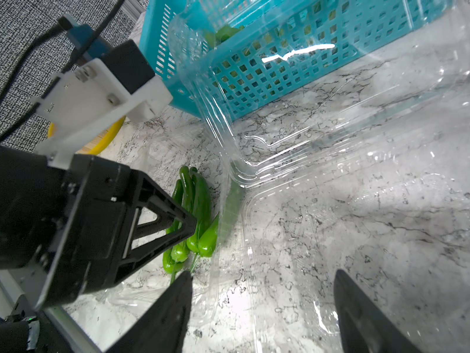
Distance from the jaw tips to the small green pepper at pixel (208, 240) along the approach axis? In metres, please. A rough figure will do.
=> 0.09
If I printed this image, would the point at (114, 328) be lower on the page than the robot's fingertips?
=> Yes.
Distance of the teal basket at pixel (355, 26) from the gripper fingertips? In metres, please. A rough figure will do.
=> 0.22
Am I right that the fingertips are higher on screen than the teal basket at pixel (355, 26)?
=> No.
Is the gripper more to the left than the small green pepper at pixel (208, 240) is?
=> No.
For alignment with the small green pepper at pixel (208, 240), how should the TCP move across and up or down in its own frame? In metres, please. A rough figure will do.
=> left by 0.06, down by 0.06
